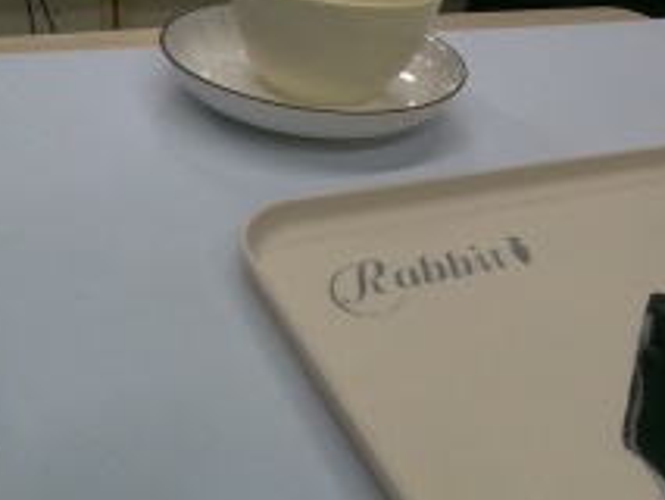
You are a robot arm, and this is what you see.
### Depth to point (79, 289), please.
approx. 0.244 meters

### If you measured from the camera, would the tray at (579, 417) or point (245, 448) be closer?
point (245, 448)

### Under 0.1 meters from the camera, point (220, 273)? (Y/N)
N

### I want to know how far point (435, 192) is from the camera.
approx. 0.328 meters

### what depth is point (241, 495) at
approx. 0.187 meters

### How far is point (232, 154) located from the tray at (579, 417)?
approx. 0.202 meters

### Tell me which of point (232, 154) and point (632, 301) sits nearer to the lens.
point (632, 301)

